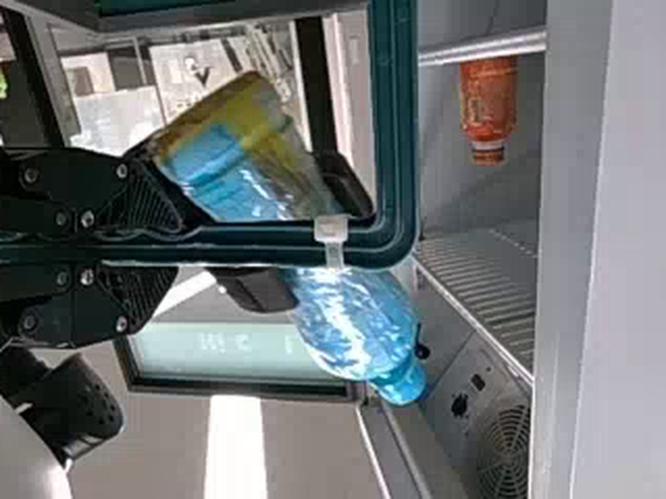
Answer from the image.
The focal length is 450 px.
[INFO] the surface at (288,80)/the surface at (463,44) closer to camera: The surface at (463,44)
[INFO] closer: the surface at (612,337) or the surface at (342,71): The surface at (612,337)
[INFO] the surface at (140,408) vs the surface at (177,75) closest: The surface at (177,75)
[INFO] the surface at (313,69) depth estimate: 66 cm
